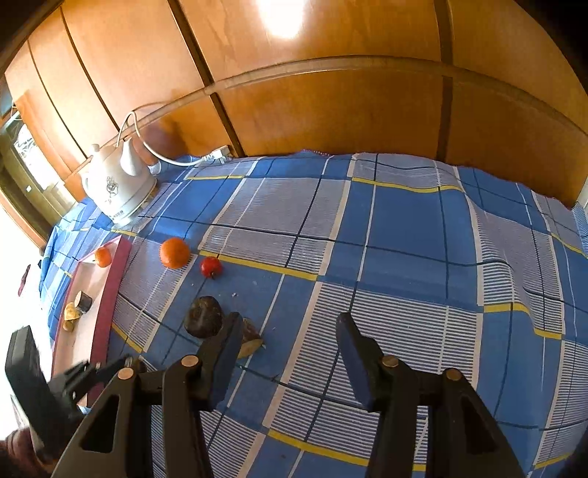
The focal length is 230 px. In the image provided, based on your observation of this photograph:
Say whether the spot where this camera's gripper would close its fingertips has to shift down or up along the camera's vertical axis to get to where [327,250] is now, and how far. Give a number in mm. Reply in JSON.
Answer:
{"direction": "up", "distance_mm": 43}

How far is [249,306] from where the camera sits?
0.742ft

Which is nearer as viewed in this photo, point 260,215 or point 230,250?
point 230,250

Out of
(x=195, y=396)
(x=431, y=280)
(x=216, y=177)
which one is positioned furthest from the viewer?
(x=216, y=177)

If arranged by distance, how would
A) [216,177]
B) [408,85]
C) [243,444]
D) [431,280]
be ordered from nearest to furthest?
[243,444], [431,280], [408,85], [216,177]

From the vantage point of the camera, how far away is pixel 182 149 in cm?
45.7

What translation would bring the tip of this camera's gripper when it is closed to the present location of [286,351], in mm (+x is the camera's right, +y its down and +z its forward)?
(-3, 49, 61)

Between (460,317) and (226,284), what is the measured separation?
0.248m

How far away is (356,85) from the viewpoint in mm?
244

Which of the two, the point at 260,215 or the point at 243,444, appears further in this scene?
the point at 260,215

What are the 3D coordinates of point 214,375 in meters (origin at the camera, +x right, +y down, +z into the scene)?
(-0.027, 0.043, 0.071)

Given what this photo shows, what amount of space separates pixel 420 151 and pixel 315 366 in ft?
1.131

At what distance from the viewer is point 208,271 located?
24.5 centimetres

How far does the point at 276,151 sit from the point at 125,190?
31.8cm

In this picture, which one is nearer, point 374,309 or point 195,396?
point 195,396

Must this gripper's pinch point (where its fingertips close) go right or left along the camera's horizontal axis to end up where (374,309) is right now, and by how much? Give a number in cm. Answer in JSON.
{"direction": "right", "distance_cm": 7.7}

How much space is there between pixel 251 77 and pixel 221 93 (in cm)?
7.2

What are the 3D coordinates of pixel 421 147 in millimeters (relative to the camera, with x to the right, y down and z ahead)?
(212, -175, 286)

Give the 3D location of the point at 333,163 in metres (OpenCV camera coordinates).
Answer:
(0.066, -0.139, 0.315)

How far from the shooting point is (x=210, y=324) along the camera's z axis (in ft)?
0.664

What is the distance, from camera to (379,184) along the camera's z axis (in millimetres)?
276

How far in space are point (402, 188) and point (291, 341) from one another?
23.3 centimetres

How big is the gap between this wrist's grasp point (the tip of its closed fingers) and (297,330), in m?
0.078

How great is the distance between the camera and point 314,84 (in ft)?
0.864

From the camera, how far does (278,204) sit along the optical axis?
0.300 metres

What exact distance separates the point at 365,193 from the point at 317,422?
0.262 meters

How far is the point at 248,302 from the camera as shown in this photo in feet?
0.752
